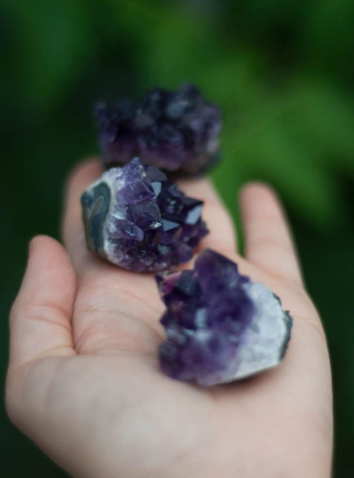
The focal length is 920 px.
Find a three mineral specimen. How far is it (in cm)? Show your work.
Location: (220, 323)
Endpoints: (156, 279), (280, 360)
Size in the image = √((280 − 156)² + (360 − 279)²) = 148 px
Real size ≈ 3.5 cm
Depth = focal length × real size / size in the image = 920 × 3.5 / 148 = 21.8 cm
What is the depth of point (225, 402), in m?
0.21
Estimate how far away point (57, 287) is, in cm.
23.7
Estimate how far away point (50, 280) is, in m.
0.24
